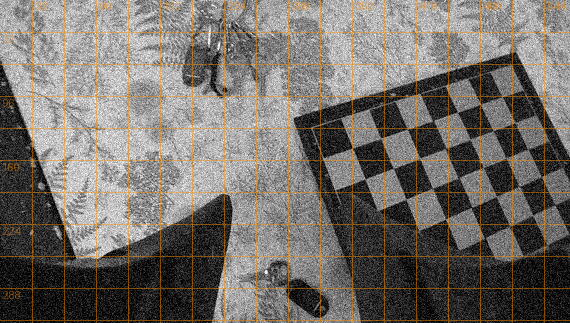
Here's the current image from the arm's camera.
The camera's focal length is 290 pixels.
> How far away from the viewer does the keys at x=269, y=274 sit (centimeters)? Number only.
29.5
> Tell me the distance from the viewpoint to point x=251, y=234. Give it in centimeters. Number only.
30.1
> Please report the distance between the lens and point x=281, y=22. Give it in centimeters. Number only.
35.4
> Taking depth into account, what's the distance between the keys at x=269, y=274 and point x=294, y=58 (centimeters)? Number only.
24.5
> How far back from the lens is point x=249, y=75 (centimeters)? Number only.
33.3
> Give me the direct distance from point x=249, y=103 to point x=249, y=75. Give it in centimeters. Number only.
3.5
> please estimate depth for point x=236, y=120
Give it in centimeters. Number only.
32.2
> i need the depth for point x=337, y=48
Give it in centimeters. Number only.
36.0
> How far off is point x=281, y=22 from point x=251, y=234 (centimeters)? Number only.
25.3
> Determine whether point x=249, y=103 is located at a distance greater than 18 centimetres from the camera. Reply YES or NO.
YES
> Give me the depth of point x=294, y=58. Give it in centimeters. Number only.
34.8
